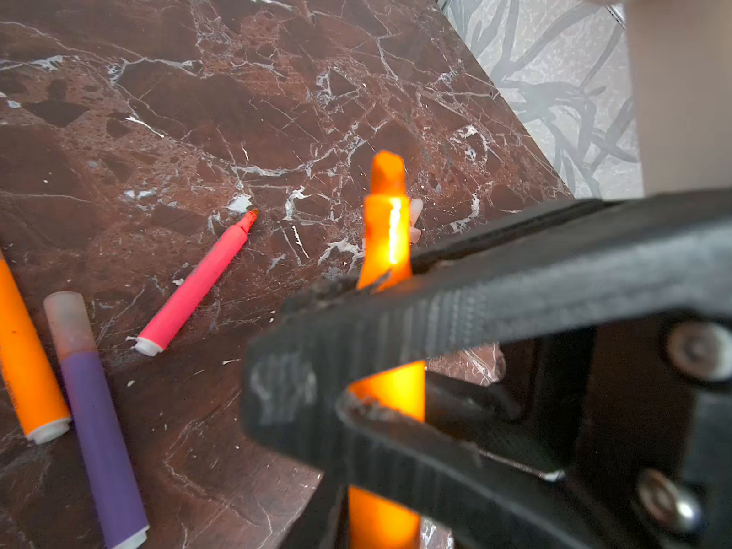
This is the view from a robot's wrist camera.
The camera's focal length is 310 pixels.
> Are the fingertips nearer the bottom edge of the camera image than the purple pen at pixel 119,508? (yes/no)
no
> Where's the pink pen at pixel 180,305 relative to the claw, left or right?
left
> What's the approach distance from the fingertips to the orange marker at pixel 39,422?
about 4.5 centimeters
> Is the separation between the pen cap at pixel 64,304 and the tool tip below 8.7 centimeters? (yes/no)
no
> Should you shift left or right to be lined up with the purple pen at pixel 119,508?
left
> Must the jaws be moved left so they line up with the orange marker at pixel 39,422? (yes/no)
yes
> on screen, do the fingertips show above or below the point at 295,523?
above
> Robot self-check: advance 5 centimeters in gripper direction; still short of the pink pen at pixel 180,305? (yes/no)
yes
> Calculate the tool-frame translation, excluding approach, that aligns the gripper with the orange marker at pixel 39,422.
17.7 centimeters to the left, 4.0 centimeters down
